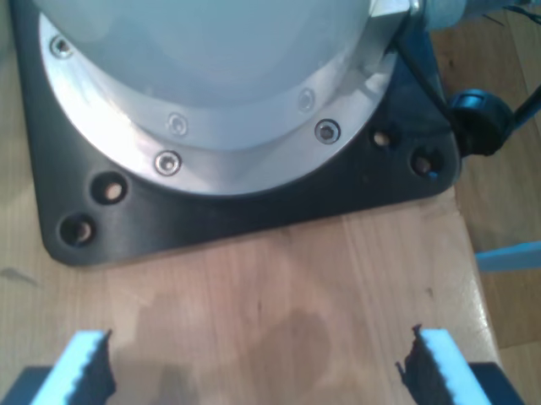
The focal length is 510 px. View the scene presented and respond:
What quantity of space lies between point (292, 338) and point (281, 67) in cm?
11.1

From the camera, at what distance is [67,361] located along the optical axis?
0.365ft

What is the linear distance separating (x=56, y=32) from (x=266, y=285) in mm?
110

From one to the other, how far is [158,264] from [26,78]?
80 millimetres

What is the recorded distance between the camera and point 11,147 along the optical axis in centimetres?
18.4

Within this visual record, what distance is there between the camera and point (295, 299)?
0.178 metres

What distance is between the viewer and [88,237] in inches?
6.98

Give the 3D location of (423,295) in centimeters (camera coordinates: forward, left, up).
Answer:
(18.0, -5.3, -3.1)

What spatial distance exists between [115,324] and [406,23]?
131 millimetres

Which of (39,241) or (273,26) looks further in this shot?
(39,241)

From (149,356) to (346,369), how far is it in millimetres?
67

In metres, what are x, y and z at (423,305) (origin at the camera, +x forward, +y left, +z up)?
(0.179, -0.053, -0.034)

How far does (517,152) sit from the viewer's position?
3.290ft

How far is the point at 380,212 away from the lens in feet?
0.601

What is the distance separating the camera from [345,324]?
178 mm

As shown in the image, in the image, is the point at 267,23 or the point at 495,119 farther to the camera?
the point at 495,119

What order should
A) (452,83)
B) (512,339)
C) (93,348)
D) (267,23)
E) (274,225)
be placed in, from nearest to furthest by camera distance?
(267,23) < (93,348) < (274,225) < (512,339) < (452,83)

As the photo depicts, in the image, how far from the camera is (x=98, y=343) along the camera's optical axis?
0.392 feet

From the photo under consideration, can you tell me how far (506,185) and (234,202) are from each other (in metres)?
0.945

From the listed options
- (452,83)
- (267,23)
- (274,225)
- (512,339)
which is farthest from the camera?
(452,83)

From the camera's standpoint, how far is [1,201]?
181 mm

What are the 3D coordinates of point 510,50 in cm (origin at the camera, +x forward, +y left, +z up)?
(104.4, -48.1, 31.4)

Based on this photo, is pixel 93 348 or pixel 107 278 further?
pixel 107 278
